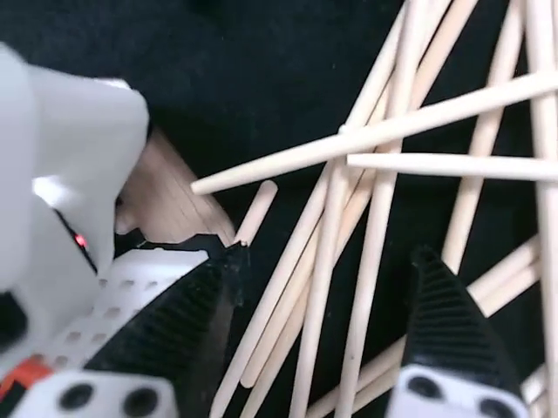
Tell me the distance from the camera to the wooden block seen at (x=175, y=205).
138 mm.
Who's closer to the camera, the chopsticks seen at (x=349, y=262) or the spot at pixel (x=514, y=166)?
The spot at pixel (x=514, y=166).
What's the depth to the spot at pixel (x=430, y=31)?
113 mm.
